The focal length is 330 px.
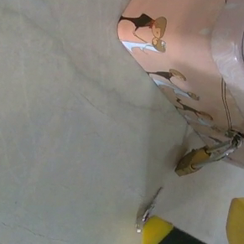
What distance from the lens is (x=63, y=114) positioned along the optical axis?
20.4 cm

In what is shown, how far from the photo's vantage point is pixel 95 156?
236mm

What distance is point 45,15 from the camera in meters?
0.175

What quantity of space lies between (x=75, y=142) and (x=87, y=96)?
3.1 cm

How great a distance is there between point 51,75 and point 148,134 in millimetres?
113

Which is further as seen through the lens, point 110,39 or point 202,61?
point 110,39

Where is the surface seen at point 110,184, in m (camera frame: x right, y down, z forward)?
(-0.009, 0.047, 0.257)

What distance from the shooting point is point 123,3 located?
213 mm

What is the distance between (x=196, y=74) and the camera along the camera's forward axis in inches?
8.00

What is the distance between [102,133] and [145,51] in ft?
0.212

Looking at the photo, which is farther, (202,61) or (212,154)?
(212,154)

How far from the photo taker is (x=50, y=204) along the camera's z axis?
218 mm

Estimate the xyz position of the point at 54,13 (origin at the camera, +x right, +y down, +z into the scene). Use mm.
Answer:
(-38, -61, 178)

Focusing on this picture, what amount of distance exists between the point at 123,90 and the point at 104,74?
0.076 ft

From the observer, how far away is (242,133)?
9.95 inches

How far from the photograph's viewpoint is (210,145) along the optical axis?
1.114 feet

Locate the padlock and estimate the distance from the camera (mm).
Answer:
(194, 160), 300 mm

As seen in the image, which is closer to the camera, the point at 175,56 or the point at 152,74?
the point at 175,56
